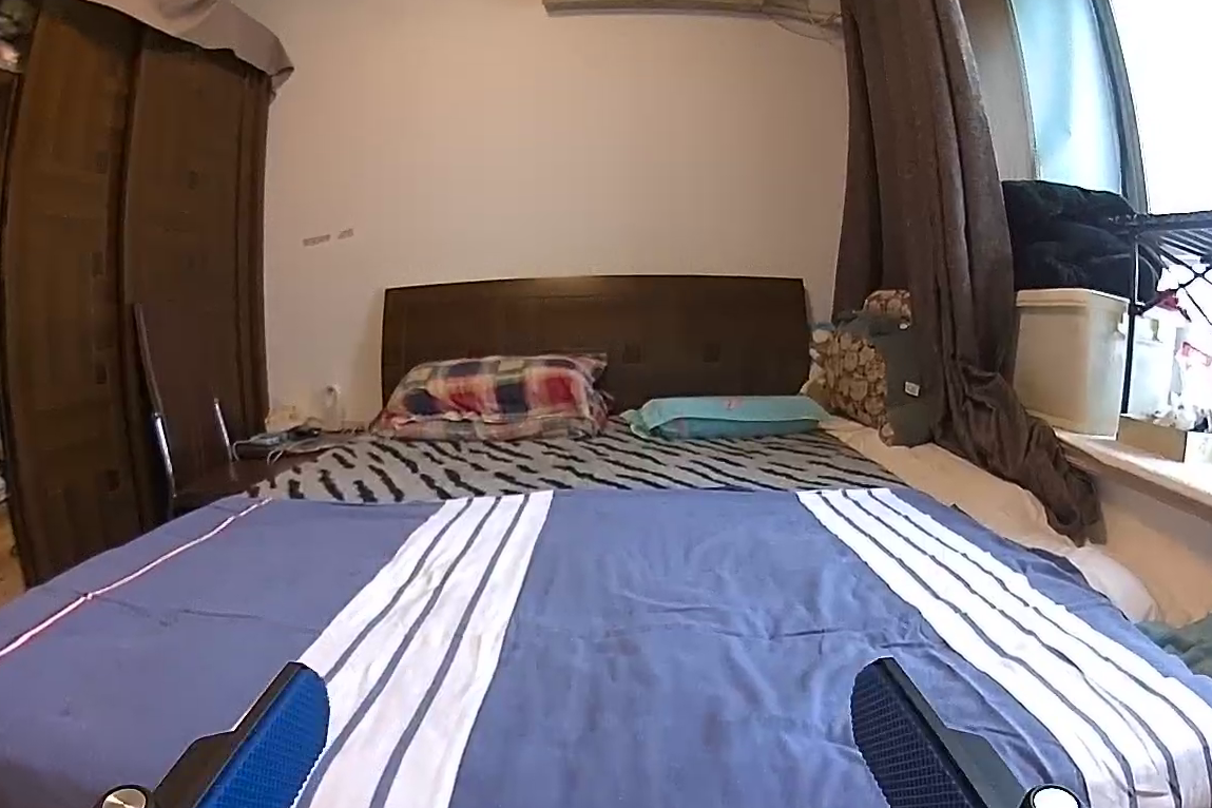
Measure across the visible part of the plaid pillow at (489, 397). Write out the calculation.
True span ≈ 63.1 cm
Endpoints: (388, 402), (599, 393)
Span in pixels = √((599 − 388)² + (402 − 393)²) = 211 px
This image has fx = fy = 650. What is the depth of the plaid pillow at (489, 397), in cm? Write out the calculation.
Distance = focal length × true span ÷ span in pixels = 650 × 63.1 ÷ 211 = 194.4 cm
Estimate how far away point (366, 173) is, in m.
2.123
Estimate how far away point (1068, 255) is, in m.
1.133
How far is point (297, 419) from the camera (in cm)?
230.6
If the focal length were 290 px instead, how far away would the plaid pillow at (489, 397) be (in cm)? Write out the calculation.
Distance = focal length × true span ÷ span in pixels = 290 × 63.1 ÷ 211 = 86.7 cm
